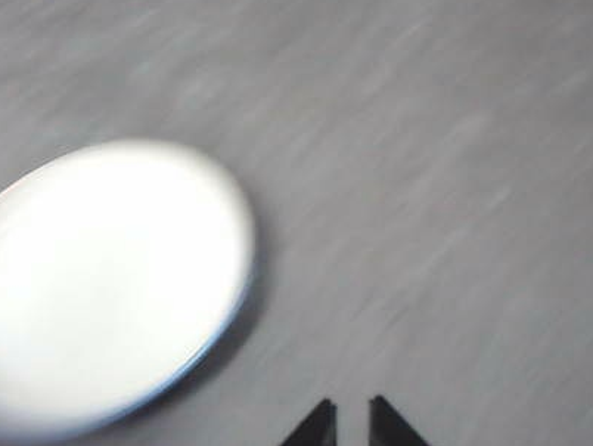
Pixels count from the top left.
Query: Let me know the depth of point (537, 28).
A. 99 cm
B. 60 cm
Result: B
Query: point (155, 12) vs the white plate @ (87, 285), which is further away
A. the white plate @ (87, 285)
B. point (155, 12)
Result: B
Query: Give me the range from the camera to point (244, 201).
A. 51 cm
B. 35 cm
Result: A
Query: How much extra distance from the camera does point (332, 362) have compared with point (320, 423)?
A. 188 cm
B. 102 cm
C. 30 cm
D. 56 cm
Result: C
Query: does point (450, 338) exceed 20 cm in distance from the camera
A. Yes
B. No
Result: A
